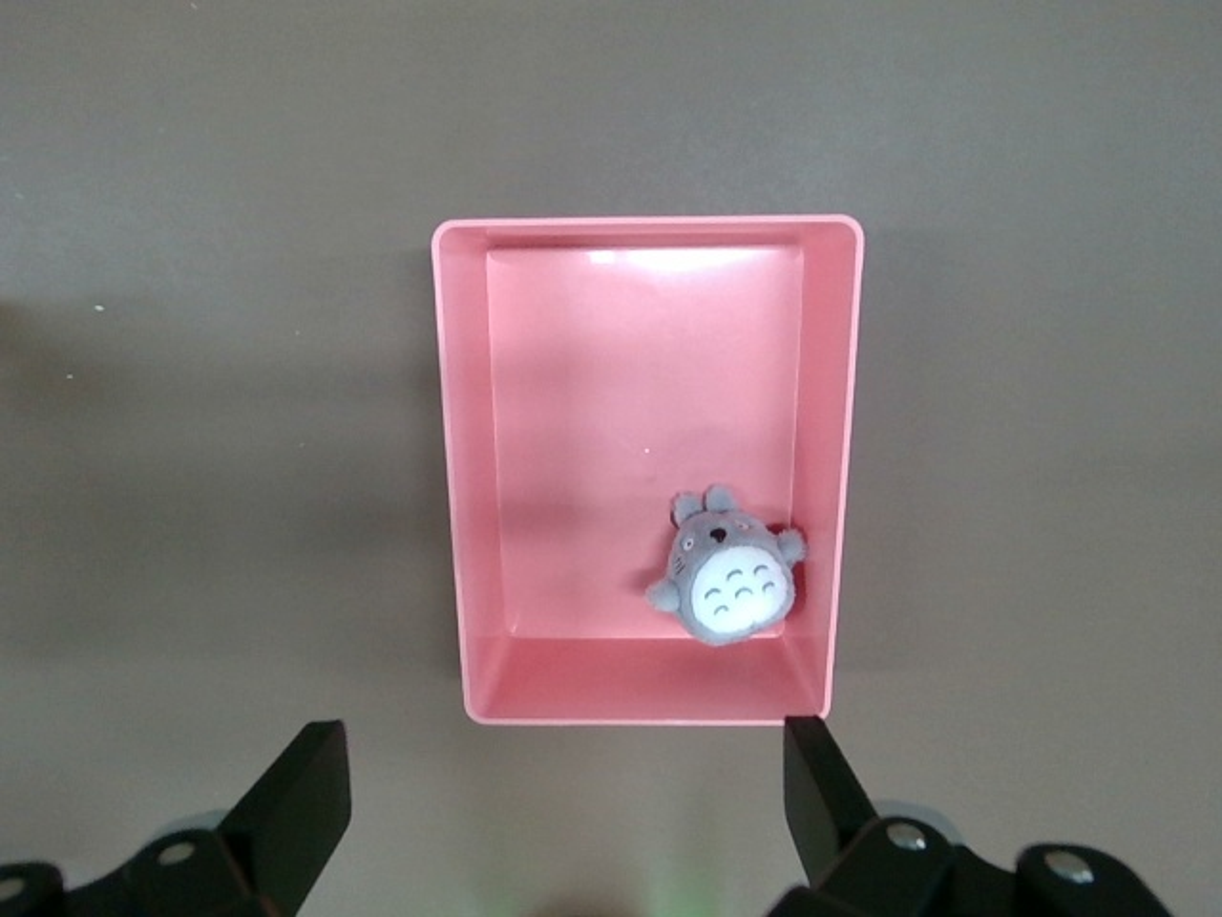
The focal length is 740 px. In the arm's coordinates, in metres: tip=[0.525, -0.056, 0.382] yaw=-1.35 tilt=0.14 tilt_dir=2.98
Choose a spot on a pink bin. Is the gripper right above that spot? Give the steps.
Pink bin: at (634, 362)
Spot straight below the gripper: (621, 416)
Gap right in the image ≈ 0.010 m
Gap up in the image ≈ 0.039 m
Image right, in the arm's axes = (cos(yaw), sin(yaw)) = (cos(-1.35), sin(-1.35)) = (0.219, -0.976)
Image up, in the arm's axes = (-sin(yaw), cos(yaw)) = (0.976, 0.219)
Move = gap right · image right + gap up · image up = 0.010 · (0.219, -0.976) + 0.039 · (0.976, 0.219) = (0.040, -0.001) m
Target = tip + move = (0.525, -0.056) + (0.040, -0.001) = (0.565, -0.057) m
Distance to move = √(0.040² + (-0.001)²) = 0.040 m
Lined up (within 0.02 m)? 0.040 ≥ 0.02, so no
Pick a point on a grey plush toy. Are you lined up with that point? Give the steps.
Grey plush toy: at (728, 583)
Spot straight below the gripper: (621, 416)
Gap right in the image ≈ 0.072 m
Gap up in the image ≈ -0.101 m
Image right, in the arm's axes = (cos(yaw), sin(yaw)) = (cos(-1.35), sin(-1.35)) = (0.219, -0.976)
Image up, in the arm's axes = (-sin(yaw), cos(yaw)) = (0.976, 0.219)
Move = gap right · image right + gap up · image up = 0.072 · (0.219, -0.976) + (-0.101) · (0.976, 0.219) = (-0.083, -0.092) m
Target = tip + move = (0.525, -0.056) + (-0.083, -0.092) = (0.442, -0.148) m
Distance to move = √((-0.083)² + (-0.092)²) = 0.124 m
Lined up (within 0.02 m)? 0.124 ≥ 0.02, so no
